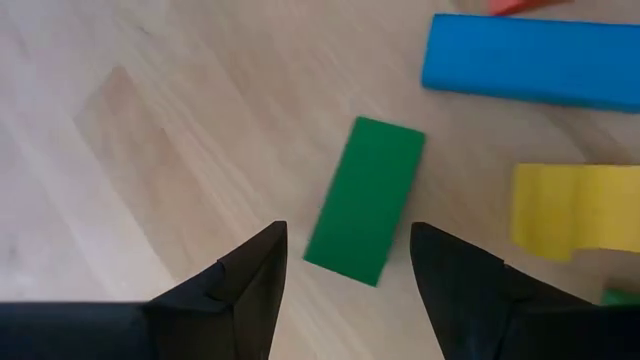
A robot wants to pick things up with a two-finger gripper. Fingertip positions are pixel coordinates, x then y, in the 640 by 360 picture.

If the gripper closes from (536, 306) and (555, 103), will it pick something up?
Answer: Yes

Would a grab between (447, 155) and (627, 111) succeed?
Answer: No

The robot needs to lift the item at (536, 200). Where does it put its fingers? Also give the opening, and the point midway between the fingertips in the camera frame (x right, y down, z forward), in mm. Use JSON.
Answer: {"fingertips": [[486, 204], [592, 207]], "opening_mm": 34, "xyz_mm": [77, 8, 115]}

